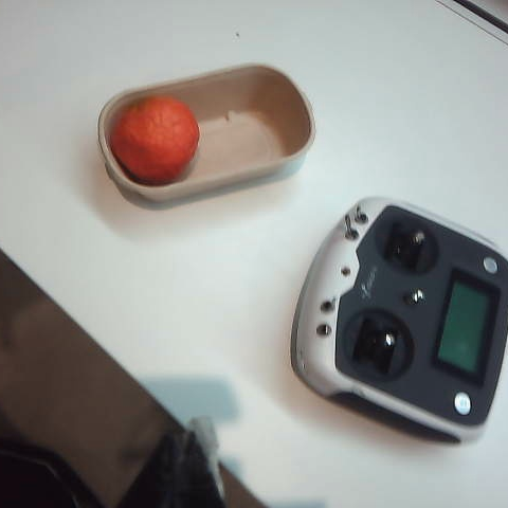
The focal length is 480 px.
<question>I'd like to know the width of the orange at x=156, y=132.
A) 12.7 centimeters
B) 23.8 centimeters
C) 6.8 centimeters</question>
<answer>C)</answer>
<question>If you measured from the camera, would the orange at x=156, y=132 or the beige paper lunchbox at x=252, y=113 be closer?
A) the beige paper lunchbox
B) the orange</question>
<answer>B)</answer>
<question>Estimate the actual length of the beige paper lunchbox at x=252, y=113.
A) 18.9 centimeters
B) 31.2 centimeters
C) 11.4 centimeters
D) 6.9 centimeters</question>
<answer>A)</answer>
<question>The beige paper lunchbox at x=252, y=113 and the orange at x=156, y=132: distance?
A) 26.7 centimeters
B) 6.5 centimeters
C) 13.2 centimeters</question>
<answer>C)</answer>
